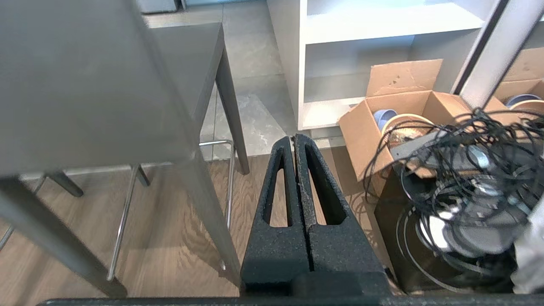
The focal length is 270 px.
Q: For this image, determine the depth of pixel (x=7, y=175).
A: approx. 40.0 cm
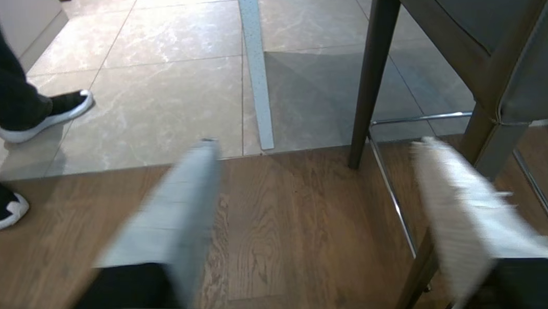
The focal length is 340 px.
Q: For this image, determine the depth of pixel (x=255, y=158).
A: approx. 106.6 cm
